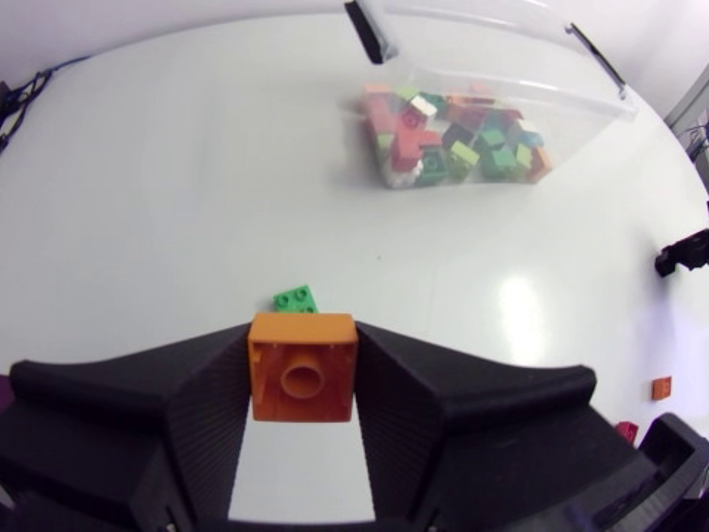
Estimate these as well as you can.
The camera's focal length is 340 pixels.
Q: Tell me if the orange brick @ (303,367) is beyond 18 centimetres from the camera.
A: no
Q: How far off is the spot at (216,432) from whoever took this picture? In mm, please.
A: That's 64 millimetres.
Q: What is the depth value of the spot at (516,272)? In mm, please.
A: Around 338 millimetres.
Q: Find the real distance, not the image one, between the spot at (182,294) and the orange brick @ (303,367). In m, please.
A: About 0.237 metres apart.
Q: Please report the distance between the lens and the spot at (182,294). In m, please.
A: Approximately 0.282 metres.
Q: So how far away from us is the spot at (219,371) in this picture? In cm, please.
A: Looks like 6.7 centimetres.
